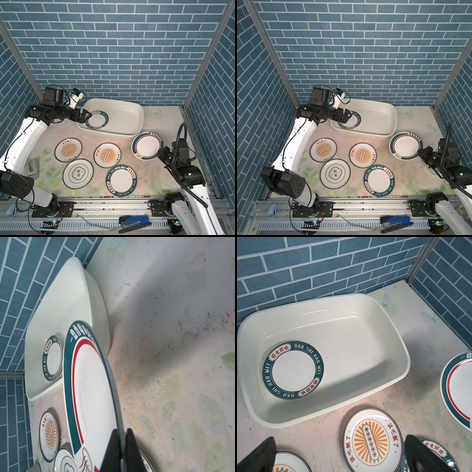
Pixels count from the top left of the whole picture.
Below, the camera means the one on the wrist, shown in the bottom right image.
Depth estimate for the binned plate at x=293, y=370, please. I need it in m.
I'd say 0.421m.

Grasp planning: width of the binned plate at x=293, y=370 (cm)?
Best guess: 18.3cm.

